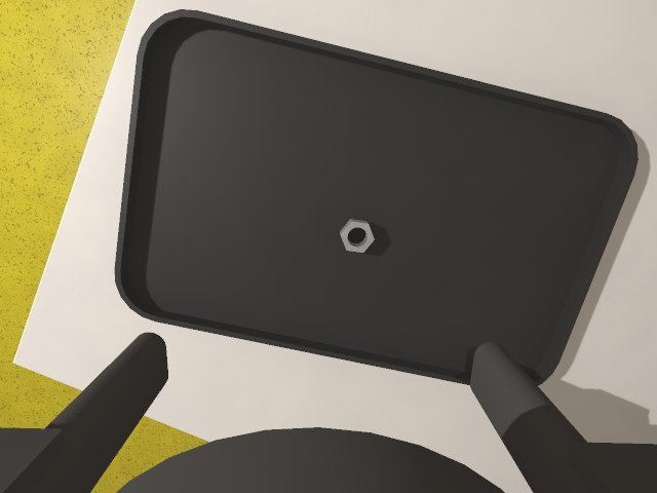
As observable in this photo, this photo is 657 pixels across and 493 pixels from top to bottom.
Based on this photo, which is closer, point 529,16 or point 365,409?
point 529,16

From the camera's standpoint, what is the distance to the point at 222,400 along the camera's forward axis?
0.285 m

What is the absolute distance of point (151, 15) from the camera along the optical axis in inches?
8.89

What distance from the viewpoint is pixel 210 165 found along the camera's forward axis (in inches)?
9.56

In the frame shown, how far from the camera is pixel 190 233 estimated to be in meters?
0.253

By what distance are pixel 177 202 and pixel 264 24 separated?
0.400 ft

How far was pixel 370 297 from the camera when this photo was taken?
0.264 meters

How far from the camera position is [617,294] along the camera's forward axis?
268mm

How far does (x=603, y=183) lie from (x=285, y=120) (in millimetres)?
208

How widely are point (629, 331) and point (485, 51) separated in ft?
0.724

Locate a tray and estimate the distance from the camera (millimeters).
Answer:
(377,149), 241 millimeters

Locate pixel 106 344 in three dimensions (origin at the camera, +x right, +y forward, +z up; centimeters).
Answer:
(-15.9, 27.4, -7.0)

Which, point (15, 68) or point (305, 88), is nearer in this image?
point (305, 88)

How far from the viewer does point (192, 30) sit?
0.738ft

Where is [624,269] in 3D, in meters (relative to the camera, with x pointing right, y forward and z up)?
(0.205, 0.264, -0.016)

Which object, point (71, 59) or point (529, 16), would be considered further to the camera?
point (71, 59)

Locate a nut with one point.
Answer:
(361, 244)

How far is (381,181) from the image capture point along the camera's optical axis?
246mm

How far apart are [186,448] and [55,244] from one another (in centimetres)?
114.8
